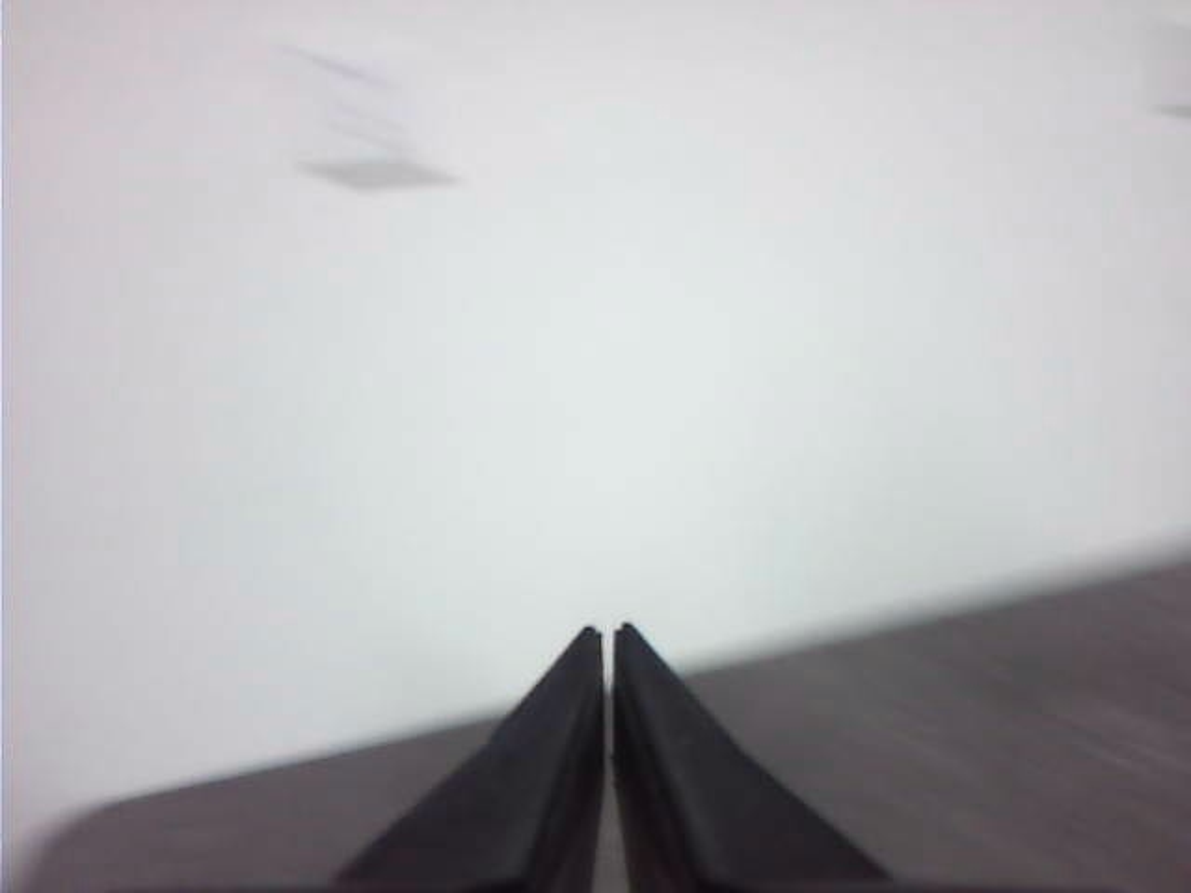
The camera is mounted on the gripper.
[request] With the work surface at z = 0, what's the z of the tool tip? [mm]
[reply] 354 millimetres
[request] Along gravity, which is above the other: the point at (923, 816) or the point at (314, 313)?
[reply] the point at (314, 313)
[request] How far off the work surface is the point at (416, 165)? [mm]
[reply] 476 millimetres
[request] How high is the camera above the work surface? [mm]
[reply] 413 millimetres
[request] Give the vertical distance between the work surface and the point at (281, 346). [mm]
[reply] 350 millimetres
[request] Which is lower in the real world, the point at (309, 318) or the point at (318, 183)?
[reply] the point at (309, 318)
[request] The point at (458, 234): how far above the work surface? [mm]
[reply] 423 millimetres
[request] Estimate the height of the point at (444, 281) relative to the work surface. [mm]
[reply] 388 millimetres
